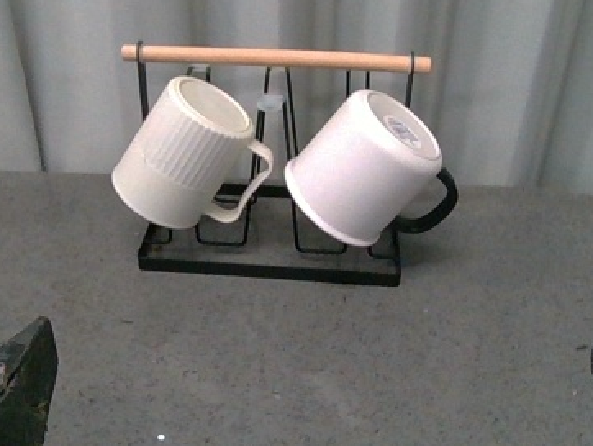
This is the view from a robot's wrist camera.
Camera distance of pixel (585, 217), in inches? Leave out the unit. 26
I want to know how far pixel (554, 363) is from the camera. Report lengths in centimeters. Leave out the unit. 49
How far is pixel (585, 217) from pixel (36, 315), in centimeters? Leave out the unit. 52
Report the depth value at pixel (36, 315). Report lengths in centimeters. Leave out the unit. 51
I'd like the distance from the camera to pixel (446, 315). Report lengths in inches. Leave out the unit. 21
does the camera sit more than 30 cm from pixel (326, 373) yes
